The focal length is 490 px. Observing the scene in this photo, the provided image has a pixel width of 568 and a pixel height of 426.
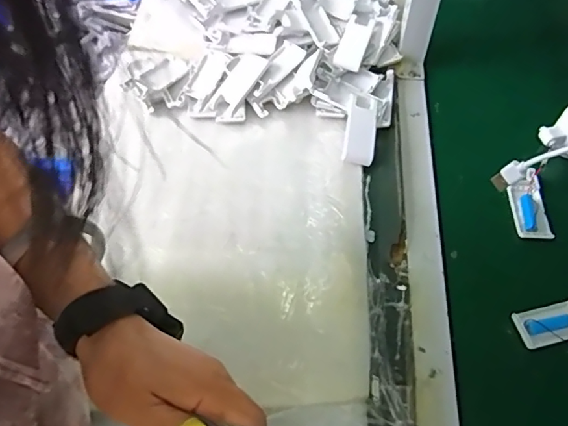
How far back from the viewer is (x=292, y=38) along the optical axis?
712 millimetres

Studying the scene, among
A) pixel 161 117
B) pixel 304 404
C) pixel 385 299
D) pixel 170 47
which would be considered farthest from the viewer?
pixel 170 47

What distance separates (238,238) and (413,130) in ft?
0.952

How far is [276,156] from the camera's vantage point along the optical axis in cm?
64.4

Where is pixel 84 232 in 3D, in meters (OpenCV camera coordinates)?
(-0.142, 0.014, 0.360)

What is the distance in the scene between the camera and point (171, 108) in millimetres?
680

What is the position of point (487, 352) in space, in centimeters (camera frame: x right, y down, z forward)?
(21.5, 14.8, 50.9)

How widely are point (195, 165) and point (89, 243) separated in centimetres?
29.0

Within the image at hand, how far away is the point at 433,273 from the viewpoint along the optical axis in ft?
1.836

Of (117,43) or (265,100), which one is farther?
(117,43)

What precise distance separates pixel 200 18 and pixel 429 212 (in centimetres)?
46.2

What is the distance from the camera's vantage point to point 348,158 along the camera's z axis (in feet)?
2.082

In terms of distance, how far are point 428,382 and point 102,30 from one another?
85.3cm

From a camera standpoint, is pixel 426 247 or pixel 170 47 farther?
pixel 170 47

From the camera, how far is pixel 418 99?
0.704 m

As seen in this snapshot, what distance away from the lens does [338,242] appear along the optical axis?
57.4 cm

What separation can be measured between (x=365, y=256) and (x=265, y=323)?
0.140 meters

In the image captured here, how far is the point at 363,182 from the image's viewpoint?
62.0 centimetres

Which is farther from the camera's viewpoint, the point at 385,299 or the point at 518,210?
the point at 518,210

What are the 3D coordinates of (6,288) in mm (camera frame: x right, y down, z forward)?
(-157, 43, 289)

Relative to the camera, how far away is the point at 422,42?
2.292 ft

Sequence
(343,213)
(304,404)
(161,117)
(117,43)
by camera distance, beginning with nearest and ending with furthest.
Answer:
(304,404), (343,213), (161,117), (117,43)

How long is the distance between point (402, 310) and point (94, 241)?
0.328 meters
